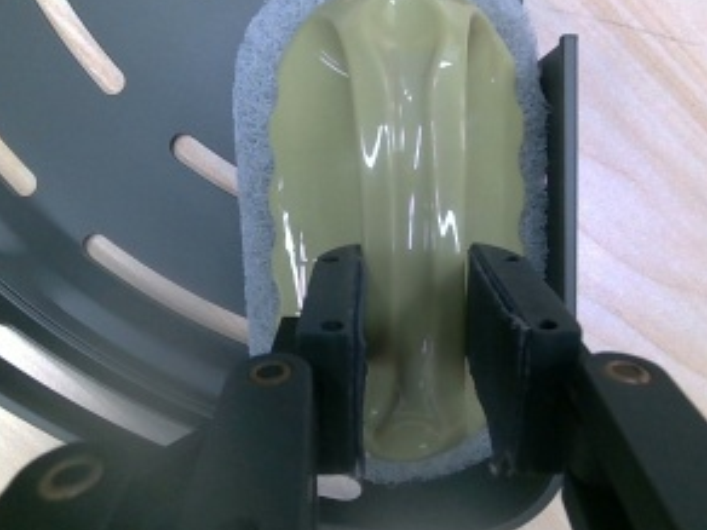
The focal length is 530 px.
Operator: Which lies at the greater depth: the spot at <30, 361> or the green scrub sponge at <403, 148>? Answer in JSON.
Robot: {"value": "spot at <30, 361>"}
Operator: Which lies at the greater depth: the spot at <335, 330> or the spot at <468, 165>? Answer in JSON.
Robot: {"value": "spot at <468, 165>"}
Operator: Compute the depth of the spot at <342, 66> in camera coordinates. Answer in inches. A rough figure will do. Answer in JSON.
Robot: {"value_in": 4}
Operator: I'd like to know the distance between the spot at <342, 66> and the spot at <468, 165>. Answer in inches. A rough figure will do. Answer in JSON.
Robot: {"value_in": 1}
